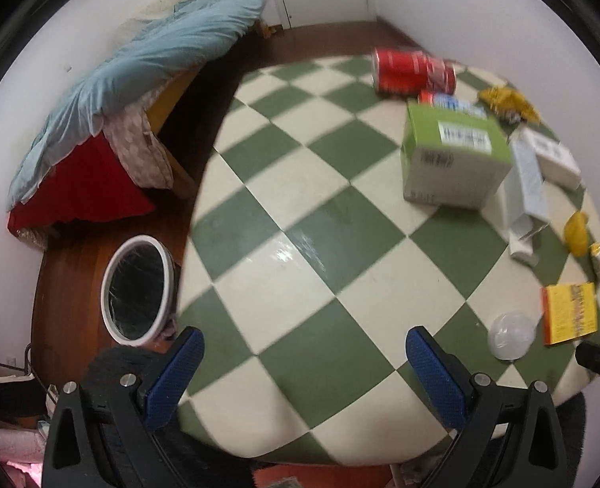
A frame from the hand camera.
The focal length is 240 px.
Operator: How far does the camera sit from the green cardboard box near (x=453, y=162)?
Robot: 13.7 cm
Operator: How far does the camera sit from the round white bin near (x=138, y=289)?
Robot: 53.6 cm
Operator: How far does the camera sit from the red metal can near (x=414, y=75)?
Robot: 22.5 cm
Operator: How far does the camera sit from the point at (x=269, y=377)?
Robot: 16.1 cm
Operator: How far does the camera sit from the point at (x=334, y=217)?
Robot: 21.4 cm
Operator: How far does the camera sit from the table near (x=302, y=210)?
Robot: 22.6 cm
